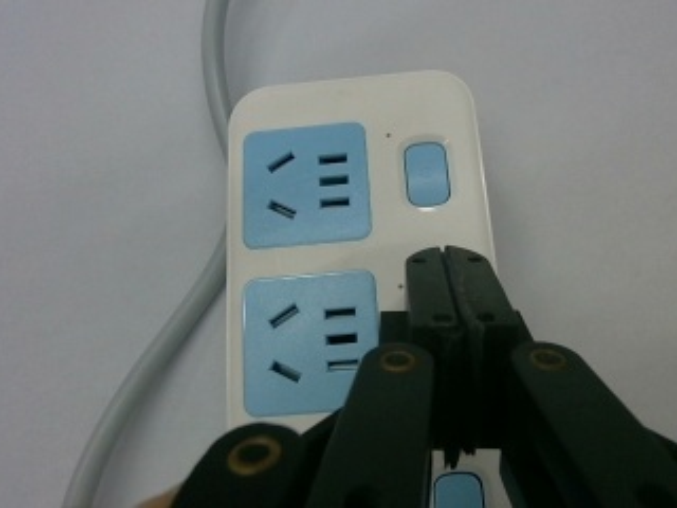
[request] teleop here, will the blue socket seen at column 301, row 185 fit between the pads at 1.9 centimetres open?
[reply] no
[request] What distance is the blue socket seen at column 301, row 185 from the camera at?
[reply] 124 millimetres
